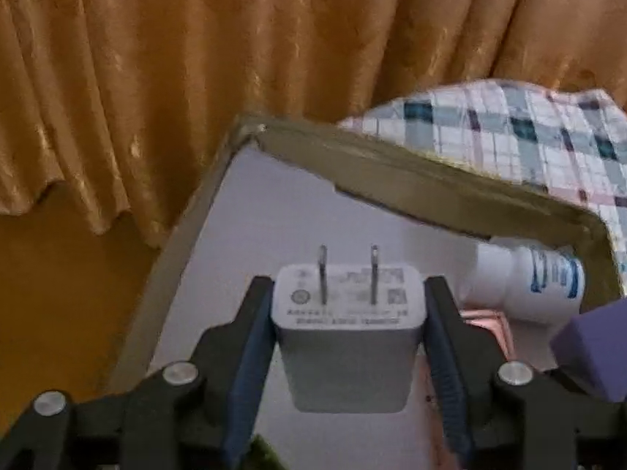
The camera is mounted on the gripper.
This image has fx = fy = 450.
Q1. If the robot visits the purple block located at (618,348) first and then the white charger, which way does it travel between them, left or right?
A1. left

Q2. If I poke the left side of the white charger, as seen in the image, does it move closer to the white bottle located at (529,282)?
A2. yes

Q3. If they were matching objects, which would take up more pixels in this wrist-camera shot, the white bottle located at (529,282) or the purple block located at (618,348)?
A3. the purple block

